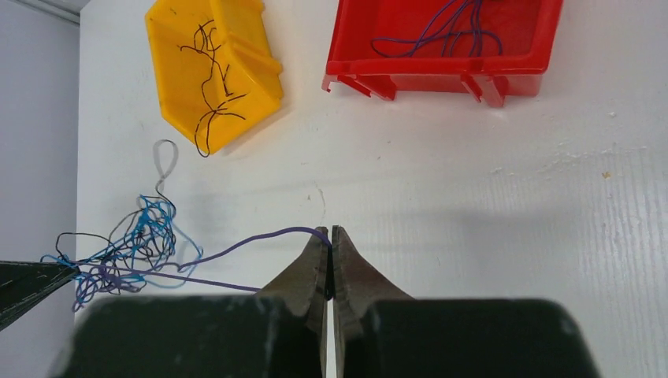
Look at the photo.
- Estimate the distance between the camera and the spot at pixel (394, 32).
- The distance between the lens and the spot at pixel (394, 32) is 11.9 inches.
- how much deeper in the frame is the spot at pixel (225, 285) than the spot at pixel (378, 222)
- Relative to the spot at pixel (378, 222), the spot at pixel (225, 285) is further back by 4.3 inches.
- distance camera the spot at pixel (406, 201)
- Along the camera's viewing axis, the spot at pixel (406, 201) is 11.5 inches out.
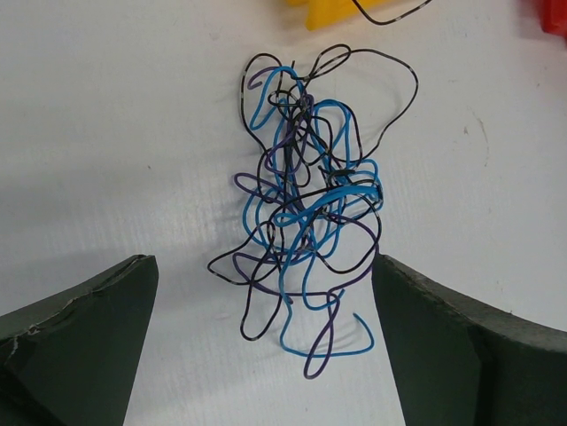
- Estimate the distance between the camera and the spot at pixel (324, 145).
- The distance between the lens and the spot at pixel (324, 145) is 9.3 inches.
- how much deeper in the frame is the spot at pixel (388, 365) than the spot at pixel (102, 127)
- Relative to the spot at pixel (102, 127), the spot at pixel (388, 365) is further back by 2.1 inches.
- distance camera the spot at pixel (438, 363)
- Along the camera's viewing axis, the spot at pixel (438, 363) is 3.7 inches out.
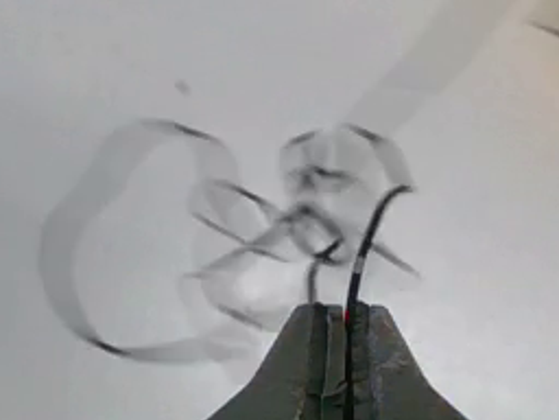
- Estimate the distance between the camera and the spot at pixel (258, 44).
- The distance between the lens and the spot at pixel (258, 44) is 14.7 inches.
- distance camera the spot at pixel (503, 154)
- Along the camera's viewing axis, the spot at pixel (503, 154) is 15.1 inches out.
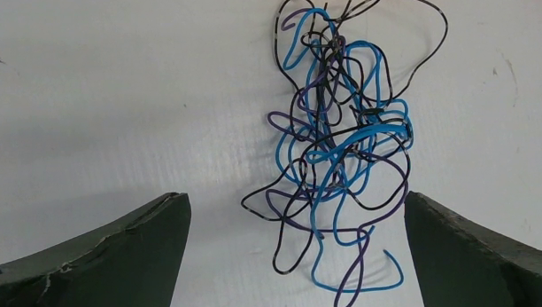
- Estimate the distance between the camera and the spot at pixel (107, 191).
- The distance between the lens and the spot at pixel (107, 191) is 7.9 inches.
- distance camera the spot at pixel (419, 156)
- Along the camera's viewing axis, the spot at pixel (419, 156) is 9.7 inches out.
